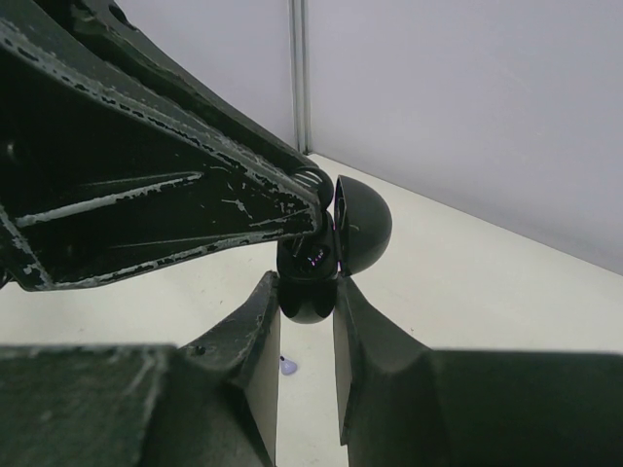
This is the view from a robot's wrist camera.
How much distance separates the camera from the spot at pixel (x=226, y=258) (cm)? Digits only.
55.9
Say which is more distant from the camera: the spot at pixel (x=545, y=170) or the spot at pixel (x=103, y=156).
spot at pixel (x=545, y=170)
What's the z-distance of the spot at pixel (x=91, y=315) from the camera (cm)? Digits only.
46.3
